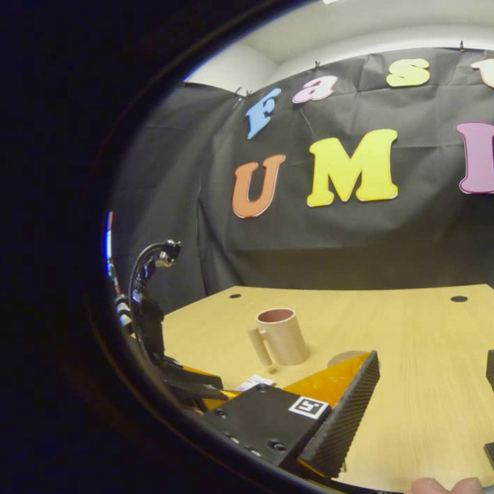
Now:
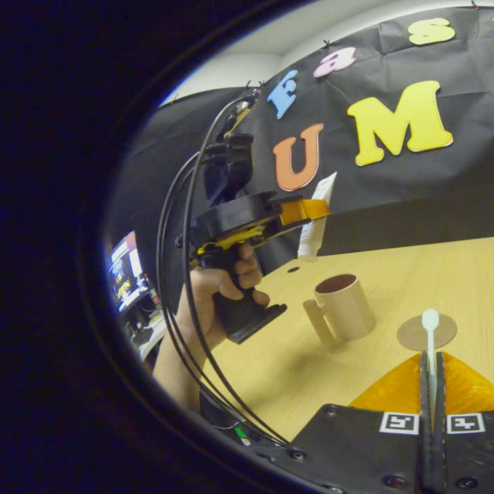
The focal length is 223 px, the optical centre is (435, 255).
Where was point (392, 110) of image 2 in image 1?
[349, 155]
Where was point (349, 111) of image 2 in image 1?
[311, 148]
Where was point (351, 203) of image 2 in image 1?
[297, 241]
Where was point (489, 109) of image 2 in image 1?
[436, 165]
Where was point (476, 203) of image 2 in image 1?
[411, 255]
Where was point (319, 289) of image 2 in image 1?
[260, 318]
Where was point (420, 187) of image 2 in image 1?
[361, 235]
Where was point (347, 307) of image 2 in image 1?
[285, 337]
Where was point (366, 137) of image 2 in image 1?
[320, 179]
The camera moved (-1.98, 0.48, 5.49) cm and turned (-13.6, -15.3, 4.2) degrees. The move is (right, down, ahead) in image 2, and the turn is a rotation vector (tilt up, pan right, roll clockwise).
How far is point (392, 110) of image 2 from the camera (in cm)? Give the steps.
In image 1: (349, 155)
Lens distortion: too large to triangulate
Depth ≈ 62.1 cm
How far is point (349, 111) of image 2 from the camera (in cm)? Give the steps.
In image 1: (311, 148)
Lens distortion: too large to triangulate
Depth ≈ 65.5 cm
